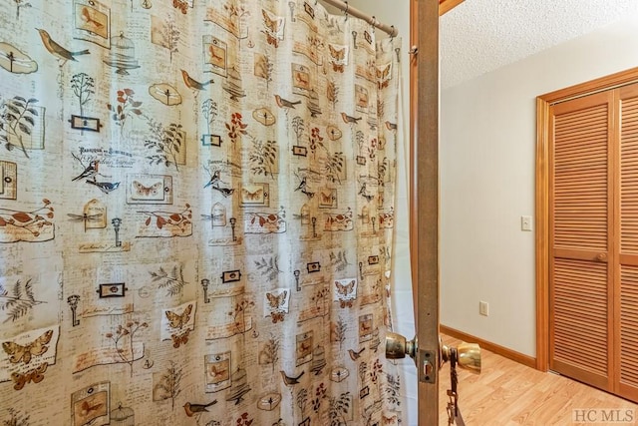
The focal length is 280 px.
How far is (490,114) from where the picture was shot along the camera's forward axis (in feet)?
6.75

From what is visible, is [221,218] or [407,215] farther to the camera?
[407,215]

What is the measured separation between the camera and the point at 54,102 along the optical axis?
586 mm

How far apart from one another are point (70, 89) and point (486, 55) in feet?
7.33

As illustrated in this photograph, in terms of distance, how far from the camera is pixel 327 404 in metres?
1.01

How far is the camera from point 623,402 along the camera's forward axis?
1500mm

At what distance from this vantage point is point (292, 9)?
0.92 metres

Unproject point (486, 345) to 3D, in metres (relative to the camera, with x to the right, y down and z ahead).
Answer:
(1.26, 1.00, 2.07)

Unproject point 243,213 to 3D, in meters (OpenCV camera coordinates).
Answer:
(-0.23, 0.00, 0.84)

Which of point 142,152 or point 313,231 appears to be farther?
point 313,231

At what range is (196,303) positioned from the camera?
2.48 feet

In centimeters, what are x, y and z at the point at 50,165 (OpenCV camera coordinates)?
(-57, -10, 58)

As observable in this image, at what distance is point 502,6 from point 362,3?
75cm

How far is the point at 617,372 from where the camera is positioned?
153 centimetres

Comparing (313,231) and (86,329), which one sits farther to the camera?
(313,231)

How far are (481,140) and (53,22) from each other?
2.37 meters

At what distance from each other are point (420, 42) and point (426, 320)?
370 mm

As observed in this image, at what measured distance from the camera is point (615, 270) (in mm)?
1533

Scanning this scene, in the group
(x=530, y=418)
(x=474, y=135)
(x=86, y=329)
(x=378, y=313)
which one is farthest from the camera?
(x=474, y=135)

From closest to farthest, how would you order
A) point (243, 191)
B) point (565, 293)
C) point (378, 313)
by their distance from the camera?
1. point (243, 191)
2. point (378, 313)
3. point (565, 293)

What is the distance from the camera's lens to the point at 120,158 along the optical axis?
2.17 ft

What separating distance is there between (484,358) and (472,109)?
1861 mm

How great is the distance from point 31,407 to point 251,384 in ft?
1.60
